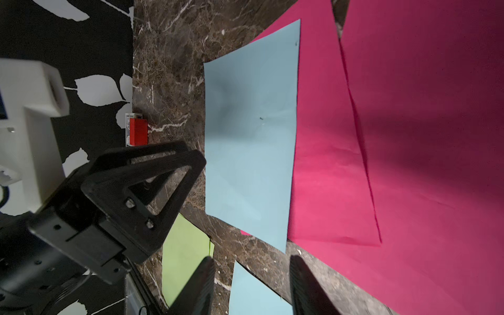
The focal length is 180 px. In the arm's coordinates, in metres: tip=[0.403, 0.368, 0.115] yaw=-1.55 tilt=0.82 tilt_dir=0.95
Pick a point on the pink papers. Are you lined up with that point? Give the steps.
Pink papers: at (436, 136)
Where the gripper would land if lowered vertically: (315, 219)
Error right in the image ≈ 0.078 m
Error up in the image ≈ 0.066 m
Image right, in the arm's axes = (cos(yaw), sin(yaw)) = (cos(-1.55), sin(-1.55)) = (0.021, -1.000)
Image up, in the arm's axes = (-sin(yaw), cos(yaw)) = (1.000, 0.021)
Move = error right × image right + error up × image up = 0.078 × (0.021, -1.000) + 0.066 × (1.000, 0.021) = (0.068, -0.077) m
Goal = tip + move = (0.403, 0.368) + (0.068, -0.077) = (0.471, 0.291) m
Length of the move = √(0.068² + (-0.077)²) = 0.103 m
Lined up (within 0.02 m)? 0.103 ≥ 0.02, so no
